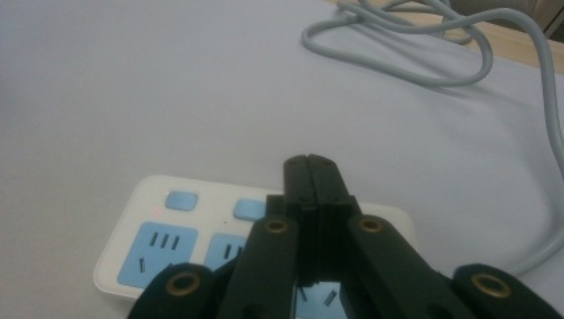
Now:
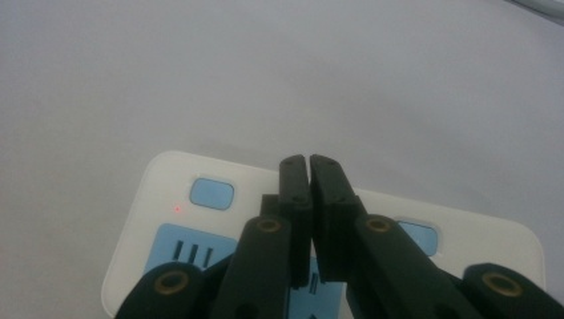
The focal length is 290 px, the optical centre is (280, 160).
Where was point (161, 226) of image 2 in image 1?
[143, 223]
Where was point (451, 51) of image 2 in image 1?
[361, 109]
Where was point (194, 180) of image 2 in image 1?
[170, 192]
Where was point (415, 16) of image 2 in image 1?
[335, 89]
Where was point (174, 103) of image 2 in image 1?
[161, 151]
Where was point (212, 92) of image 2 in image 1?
[189, 143]
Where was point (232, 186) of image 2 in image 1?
[196, 195]
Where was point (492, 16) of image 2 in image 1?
[388, 87]
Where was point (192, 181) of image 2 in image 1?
[168, 193]
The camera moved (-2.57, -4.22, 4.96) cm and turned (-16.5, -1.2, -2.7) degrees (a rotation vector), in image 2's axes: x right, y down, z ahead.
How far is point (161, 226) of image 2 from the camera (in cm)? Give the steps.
In image 1: (143, 223)
Lens distortion: small
With the camera's turn undone = (143, 223) rotated by (16.5, 1.2, 2.7) degrees = (152, 132)
Shift in y = 132 - 226 = -94 px
Pixels from centre = 132 - 160 = -28 px
Depth = (focal length × move down - pixels from centre × move ahead) / shift = (290 × (-4.22) - (-28) × 4.96) / (-94) = (-1223.8 - (-138.88)) / (-94) = -1084.92 / (-94) = 11.5 cm
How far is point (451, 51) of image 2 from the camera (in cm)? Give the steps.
In image 1: (361, 109)
Lens distortion: small
With the camera's turn undone = (361, 109) rotated by (16.5, 1.2, 2.7) degrees = (381, 20)
Shift in x = 381 - 451 = -70 px
Pixels from centre = 381 - 280 = 101 px
Depth = (focal length × move right - pixels from centre × move ahead) / shift = (290 × (-2.57) - 101 × 4.96) / (-70) = (-745.3 - 500.96) / (-70) = -1246.26 / (-70) = 17.8 cm
